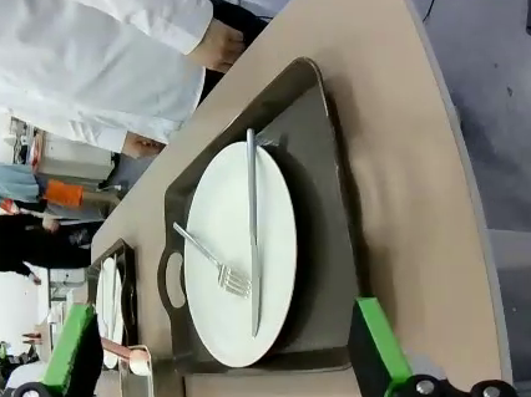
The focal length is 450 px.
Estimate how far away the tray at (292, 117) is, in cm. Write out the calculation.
True span ≈ 28.9 cm
Edges: (251, 103), (268, 371)
Apparent span = √((268 - 251)² + (371 - 103)²) = 269 px
Depth = focal length × true span / apparent span = 450 × 28.9 / 269 = 48.3 cm
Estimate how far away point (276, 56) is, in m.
0.509
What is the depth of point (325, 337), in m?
0.389
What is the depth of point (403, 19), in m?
0.341
